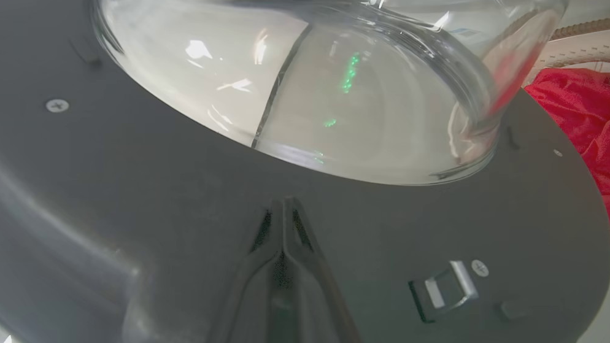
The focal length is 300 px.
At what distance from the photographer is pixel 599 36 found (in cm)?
34.9

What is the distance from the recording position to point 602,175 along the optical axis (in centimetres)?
36.6

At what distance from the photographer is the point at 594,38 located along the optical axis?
1.162 feet

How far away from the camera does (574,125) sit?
37.6cm

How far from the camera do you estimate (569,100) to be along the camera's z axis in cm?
37.7

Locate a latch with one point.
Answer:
[445, 292]

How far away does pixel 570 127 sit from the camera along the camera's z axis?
37.9cm

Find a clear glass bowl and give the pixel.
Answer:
[310,90]

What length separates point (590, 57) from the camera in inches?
14.69
